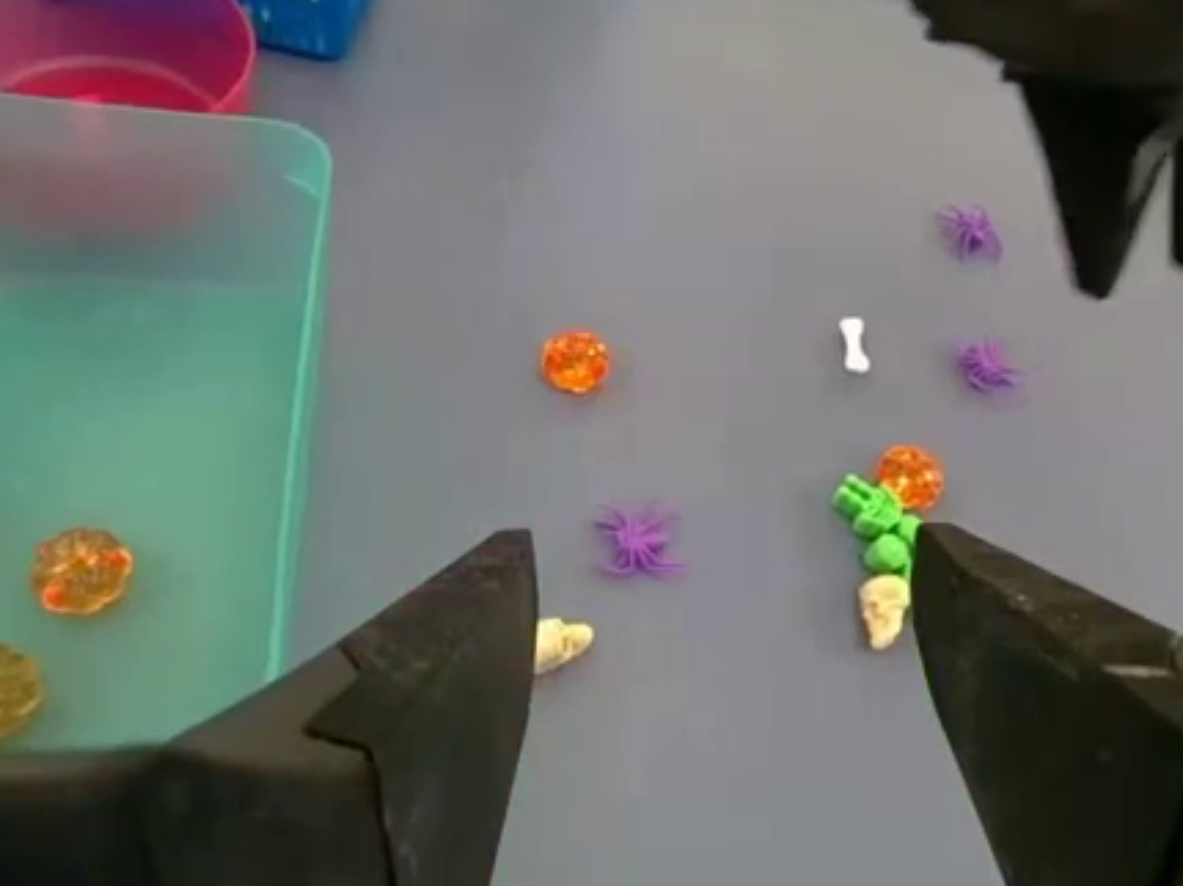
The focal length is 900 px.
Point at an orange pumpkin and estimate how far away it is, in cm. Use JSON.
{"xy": [579, 364], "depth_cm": 31.7}
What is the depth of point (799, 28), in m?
0.490
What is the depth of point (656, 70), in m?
0.438
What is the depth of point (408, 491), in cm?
28.2
